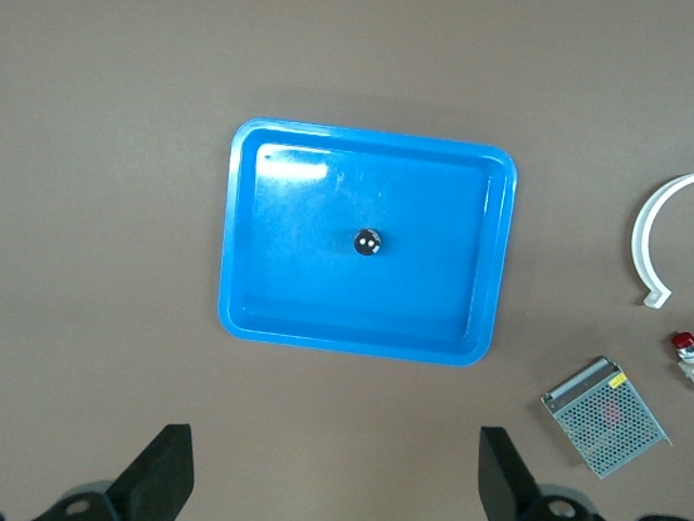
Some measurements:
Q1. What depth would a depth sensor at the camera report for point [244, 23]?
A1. 57.9 centimetres.

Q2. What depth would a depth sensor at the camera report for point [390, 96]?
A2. 58.1 centimetres.

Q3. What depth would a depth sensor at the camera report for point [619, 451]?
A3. 58.5 centimetres.

